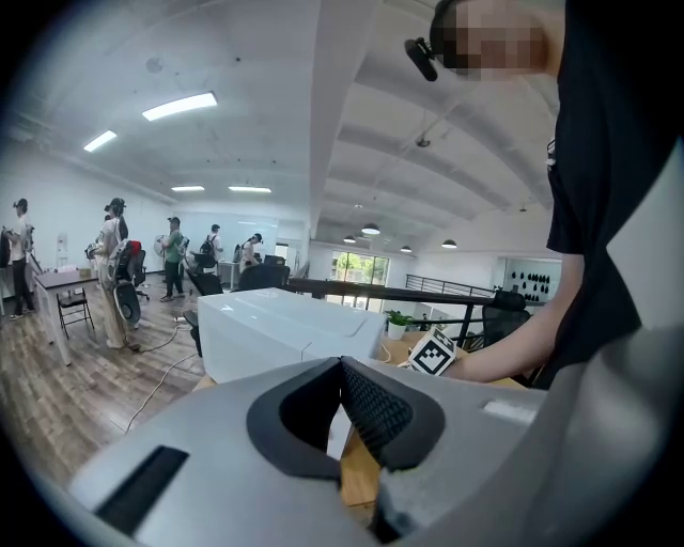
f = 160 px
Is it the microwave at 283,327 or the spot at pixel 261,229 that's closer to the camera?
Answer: The microwave at 283,327.
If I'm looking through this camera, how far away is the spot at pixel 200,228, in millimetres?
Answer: Roughly 3974 millimetres.
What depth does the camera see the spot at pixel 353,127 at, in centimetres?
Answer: Roughly 228.8 centimetres.
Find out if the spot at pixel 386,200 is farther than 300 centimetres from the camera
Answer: Yes.
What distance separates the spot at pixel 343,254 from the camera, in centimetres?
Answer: Roughly 581.1 centimetres.
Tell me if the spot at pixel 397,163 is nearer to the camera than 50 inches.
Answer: No.
